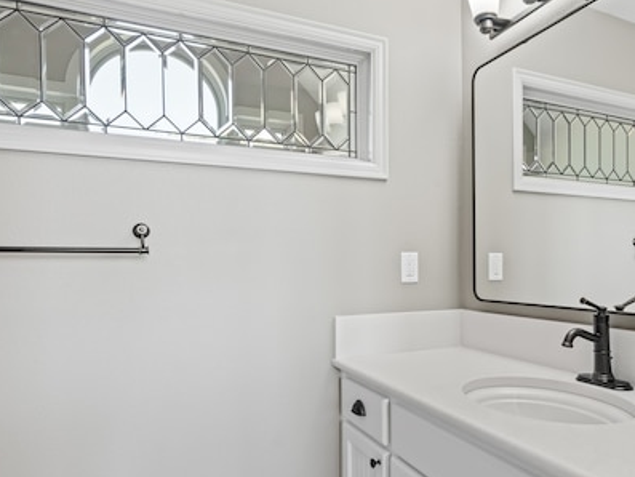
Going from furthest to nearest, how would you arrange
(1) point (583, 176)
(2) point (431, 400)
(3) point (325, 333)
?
(3) point (325, 333)
(1) point (583, 176)
(2) point (431, 400)

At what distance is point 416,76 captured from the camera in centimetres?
196

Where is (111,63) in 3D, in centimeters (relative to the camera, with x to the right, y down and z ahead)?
(-65, -56, 169)

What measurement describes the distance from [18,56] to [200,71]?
1.69 feet

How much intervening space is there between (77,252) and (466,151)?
4.89 feet

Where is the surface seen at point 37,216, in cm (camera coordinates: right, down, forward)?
(-80, -6, 153)

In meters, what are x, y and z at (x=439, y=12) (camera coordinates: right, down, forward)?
(0.53, -0.97, 2.01)

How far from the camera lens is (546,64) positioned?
1557 millimetres

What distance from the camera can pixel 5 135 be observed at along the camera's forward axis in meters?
1.51

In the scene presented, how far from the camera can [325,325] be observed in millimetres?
1788

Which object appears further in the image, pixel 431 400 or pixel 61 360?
pixel 61 360

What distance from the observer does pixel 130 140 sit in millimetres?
1614

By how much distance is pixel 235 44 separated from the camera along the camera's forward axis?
1806mm

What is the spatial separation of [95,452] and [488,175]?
1671mm

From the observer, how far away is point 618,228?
1293 millimetres

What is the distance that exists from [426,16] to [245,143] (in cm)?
95

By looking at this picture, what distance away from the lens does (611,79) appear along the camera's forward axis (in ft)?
4.38

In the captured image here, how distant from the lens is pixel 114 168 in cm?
160

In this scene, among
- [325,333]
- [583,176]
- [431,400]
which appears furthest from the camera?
[325,333]

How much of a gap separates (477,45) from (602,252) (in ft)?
3.46

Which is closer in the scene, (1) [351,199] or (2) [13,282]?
(2) [13,282]

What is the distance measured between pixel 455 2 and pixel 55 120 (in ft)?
5.29

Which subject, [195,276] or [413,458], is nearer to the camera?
[413,458]
